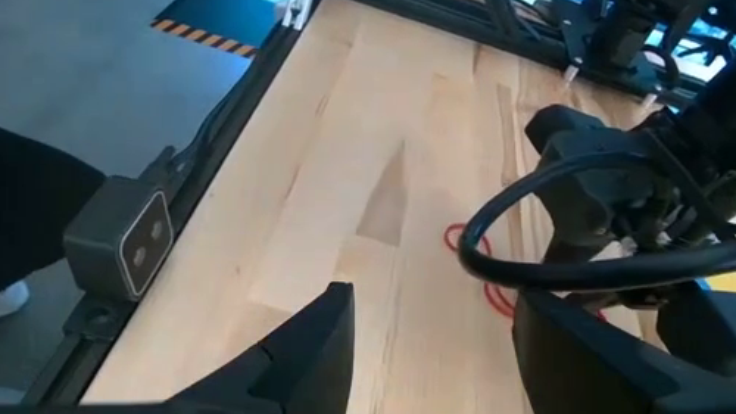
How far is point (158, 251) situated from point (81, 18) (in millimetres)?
2012

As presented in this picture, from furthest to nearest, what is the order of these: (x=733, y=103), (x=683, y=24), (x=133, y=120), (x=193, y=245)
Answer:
(x=133, y=120) > (x=683, y=24) > (x=193, y=245) > (x=733, y=103)

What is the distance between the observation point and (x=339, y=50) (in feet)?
1.603

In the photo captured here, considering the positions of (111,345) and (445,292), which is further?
(445,292)

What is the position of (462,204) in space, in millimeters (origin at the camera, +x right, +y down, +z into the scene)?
(75, -2, 372)

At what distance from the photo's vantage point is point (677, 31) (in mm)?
526

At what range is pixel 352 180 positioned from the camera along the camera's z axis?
360mm

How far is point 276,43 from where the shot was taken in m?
0.467

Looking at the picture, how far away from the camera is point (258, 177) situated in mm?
340

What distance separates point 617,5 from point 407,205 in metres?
0.382

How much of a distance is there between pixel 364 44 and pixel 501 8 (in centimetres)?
17.6

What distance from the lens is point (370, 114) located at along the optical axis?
16.69 inches

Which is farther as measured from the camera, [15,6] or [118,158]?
[15,6]

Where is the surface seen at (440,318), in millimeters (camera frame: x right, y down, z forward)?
(46, 69, 294)

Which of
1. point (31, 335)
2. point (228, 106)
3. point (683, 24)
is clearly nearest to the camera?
point (228, 106)

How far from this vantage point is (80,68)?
1.662m

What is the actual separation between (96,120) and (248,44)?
0.720 meters

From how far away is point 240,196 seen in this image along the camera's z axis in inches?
12.77

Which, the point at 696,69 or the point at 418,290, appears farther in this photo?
the point at 696,69

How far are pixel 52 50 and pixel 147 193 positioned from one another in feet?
5.985

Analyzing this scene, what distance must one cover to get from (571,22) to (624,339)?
2.041 feet

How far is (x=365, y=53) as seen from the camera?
497mm

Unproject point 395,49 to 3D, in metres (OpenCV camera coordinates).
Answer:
(0.031, -0.171, 0.521)
